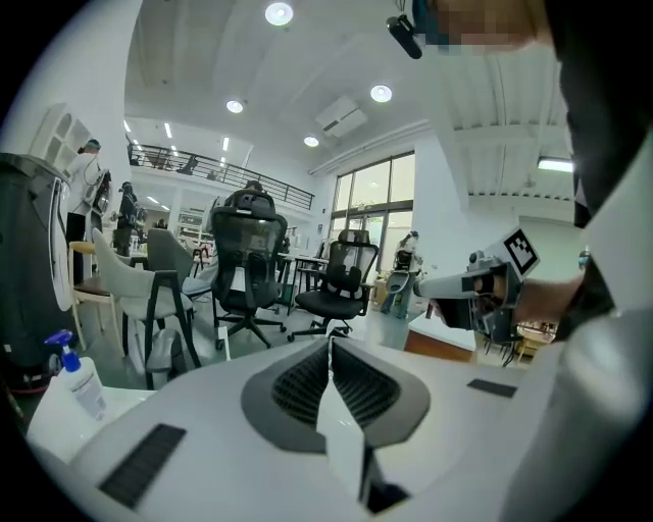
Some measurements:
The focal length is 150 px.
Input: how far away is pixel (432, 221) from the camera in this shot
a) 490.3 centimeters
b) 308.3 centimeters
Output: b) 308.3 centimeters
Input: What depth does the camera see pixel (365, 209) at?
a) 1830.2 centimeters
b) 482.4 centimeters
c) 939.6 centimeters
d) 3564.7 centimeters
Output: b) 482.4 centimeters
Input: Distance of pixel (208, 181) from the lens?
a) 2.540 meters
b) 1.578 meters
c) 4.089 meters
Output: c) 4.089 meters
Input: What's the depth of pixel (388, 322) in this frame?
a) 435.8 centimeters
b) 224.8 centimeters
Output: b) 224.8 centimeters
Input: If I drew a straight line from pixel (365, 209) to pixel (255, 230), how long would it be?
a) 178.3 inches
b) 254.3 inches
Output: a) 178.3 inches
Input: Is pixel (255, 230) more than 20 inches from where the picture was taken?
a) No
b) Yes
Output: b) Yes
